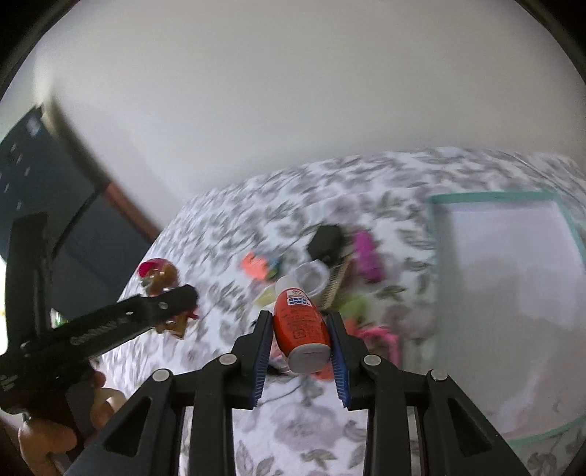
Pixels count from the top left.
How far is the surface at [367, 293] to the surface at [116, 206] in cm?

About 161.4 centimeters.

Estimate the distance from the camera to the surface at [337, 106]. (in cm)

About 38.6 centimeters.

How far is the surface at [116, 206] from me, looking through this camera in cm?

About 112.9 centimeters.

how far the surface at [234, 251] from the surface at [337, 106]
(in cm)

About 36.8 centimeters.

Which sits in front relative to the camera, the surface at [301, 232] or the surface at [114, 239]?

The surface at [301, 232].

